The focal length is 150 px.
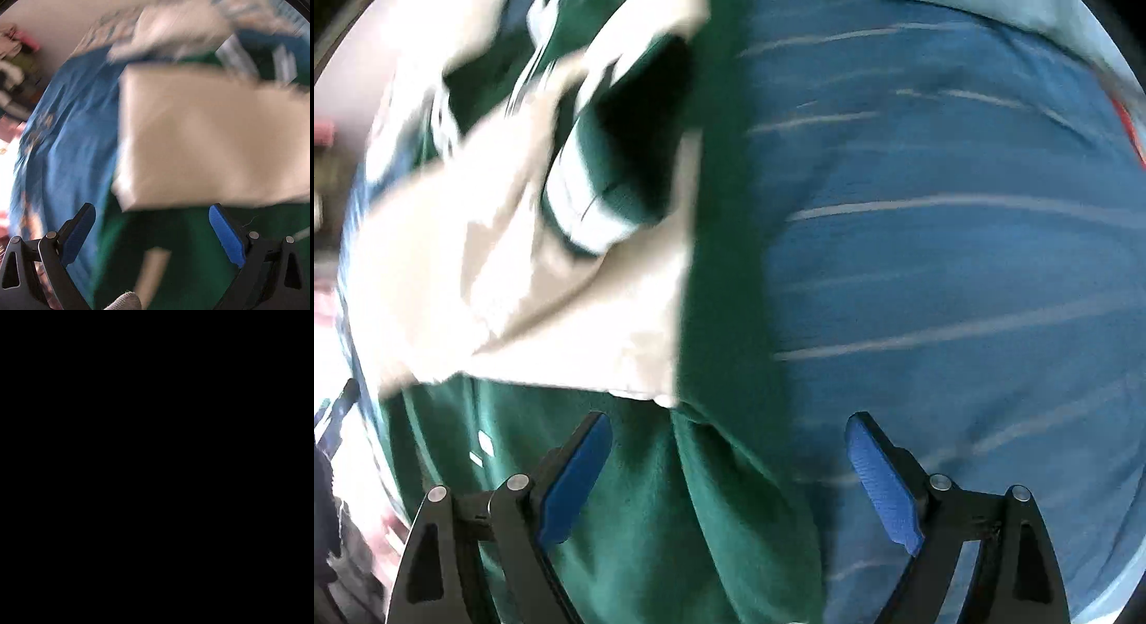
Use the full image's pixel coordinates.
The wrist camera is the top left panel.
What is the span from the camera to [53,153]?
33.3cm

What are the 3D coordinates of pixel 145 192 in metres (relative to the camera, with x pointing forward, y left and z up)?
(0.183, 0.012, -0.048)

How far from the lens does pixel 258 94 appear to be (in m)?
0.193

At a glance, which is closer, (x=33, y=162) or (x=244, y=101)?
(x=244, y=101)

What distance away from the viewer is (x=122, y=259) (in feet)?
0.525

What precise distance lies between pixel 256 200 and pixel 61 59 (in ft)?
5.892

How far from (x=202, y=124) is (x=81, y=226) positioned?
0.182 metres

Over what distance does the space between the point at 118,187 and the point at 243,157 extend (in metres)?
0.186

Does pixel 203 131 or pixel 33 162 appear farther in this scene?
pixel 33 162

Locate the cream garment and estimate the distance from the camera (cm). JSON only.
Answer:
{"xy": [222, 142], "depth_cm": 17.7}

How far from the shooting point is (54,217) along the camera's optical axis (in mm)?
256

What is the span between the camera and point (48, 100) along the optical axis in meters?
0.443

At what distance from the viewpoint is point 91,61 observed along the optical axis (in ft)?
1.452

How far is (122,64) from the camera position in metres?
0.375

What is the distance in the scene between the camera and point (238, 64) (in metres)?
0.212

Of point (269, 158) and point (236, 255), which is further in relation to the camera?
point (269, 158)

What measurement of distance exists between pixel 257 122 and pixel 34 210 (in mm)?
554

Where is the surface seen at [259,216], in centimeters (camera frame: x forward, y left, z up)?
(14.9, -14.4, -8.2)
